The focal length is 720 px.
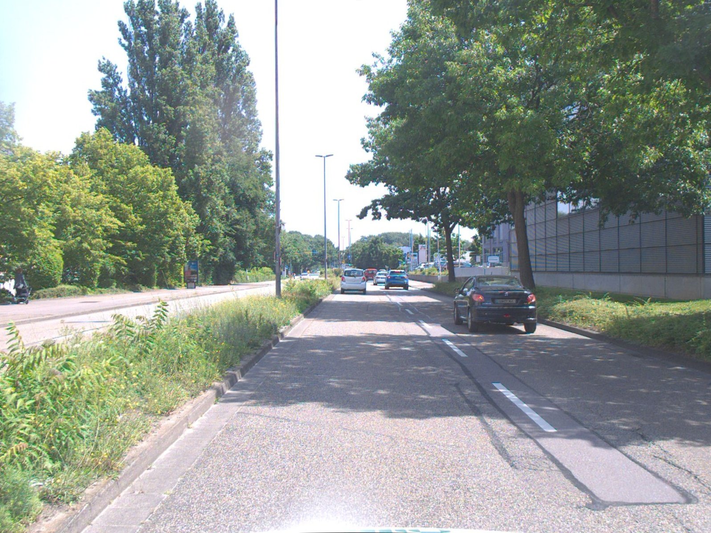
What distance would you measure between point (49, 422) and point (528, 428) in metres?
4.62

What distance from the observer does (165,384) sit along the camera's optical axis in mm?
7625

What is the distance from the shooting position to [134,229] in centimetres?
4779

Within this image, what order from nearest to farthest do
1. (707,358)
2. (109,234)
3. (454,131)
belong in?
1. (707,358)
2. (454,131)
3. (109,234)

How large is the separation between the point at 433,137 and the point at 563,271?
2485cm

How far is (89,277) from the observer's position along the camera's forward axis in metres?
44.3

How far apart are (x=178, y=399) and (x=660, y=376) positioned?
7.61 m

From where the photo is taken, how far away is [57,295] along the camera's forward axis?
3772 cm

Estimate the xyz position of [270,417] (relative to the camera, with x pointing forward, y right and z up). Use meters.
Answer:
(7.66, -0.90, -1.54)

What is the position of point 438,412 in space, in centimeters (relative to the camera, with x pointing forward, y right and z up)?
(814, 94, -158)

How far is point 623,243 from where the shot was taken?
35822 mm

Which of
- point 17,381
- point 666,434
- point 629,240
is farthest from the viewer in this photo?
point 629,240

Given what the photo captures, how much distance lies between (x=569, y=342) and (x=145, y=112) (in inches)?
2619

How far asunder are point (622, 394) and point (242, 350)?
230 inches

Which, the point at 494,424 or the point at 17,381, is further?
the point at 494,424

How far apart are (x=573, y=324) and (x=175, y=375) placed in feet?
42.9

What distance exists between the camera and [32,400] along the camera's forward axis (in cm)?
481

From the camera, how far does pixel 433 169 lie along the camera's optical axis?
25122 mm

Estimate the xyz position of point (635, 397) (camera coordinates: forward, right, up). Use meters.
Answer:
(9.30, 3.62, -1.62)

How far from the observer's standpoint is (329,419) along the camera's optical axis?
7.67 metres

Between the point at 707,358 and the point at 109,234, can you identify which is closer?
the point at 707,358

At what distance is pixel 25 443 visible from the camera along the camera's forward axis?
4.06 m

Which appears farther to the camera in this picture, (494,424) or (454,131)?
(454,131)
